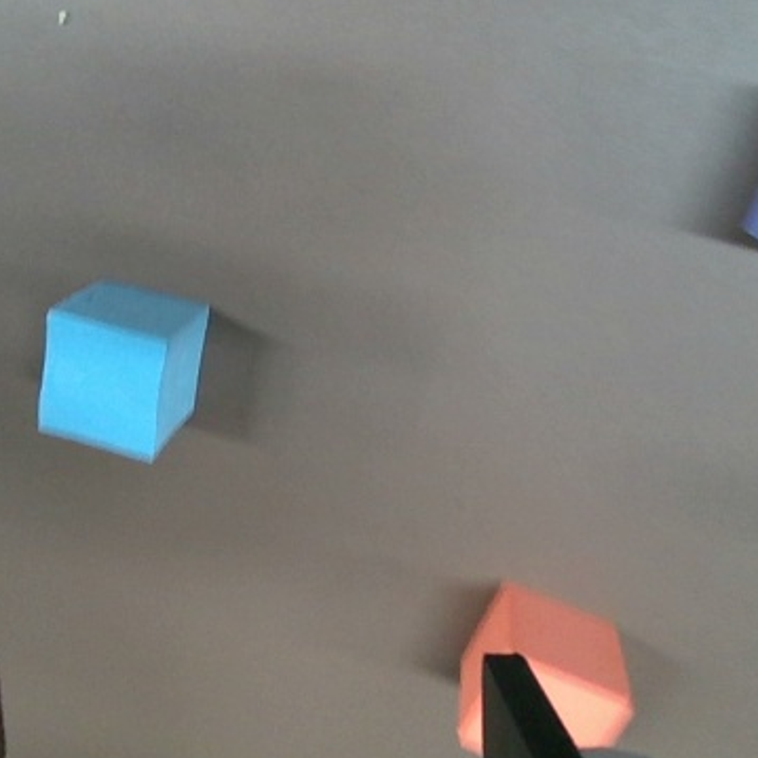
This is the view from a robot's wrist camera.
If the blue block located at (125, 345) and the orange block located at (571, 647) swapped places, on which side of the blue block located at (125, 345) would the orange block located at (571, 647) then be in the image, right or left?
left

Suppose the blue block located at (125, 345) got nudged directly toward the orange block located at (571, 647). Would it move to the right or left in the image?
right

